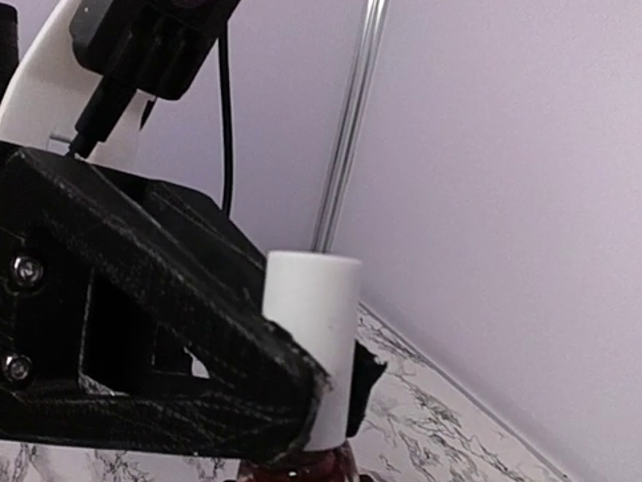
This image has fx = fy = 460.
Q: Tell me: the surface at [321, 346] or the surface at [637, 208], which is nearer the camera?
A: The surface at [321, 346]
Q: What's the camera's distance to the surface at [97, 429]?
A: 2.8 in
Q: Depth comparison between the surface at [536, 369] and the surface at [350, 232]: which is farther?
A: The surface at [350, 232]
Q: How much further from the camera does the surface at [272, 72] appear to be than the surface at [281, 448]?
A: 28.5 in
